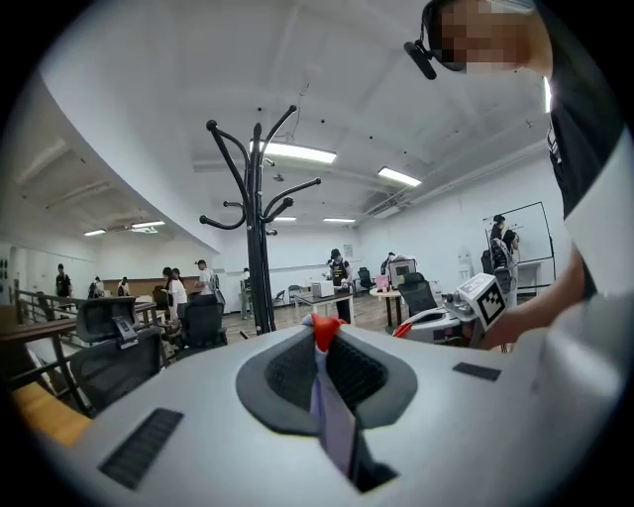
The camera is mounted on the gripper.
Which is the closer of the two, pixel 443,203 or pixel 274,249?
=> Pixel 443,203
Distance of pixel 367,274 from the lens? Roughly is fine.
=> 600cm
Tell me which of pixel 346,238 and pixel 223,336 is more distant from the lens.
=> Pixel 346,238
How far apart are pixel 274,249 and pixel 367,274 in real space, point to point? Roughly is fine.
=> 383cm
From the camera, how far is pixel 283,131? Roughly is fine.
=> 216cm
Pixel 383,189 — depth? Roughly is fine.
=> 400cm
